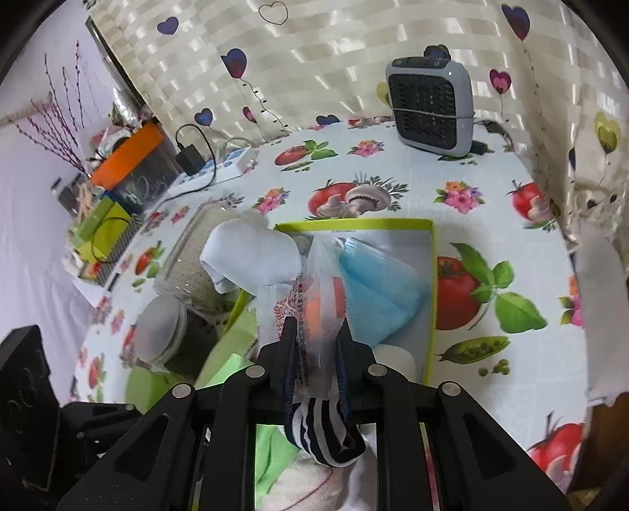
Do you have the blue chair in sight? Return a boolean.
False
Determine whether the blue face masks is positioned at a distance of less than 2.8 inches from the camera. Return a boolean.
False
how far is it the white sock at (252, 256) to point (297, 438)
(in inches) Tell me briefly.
4.4 inches or so.
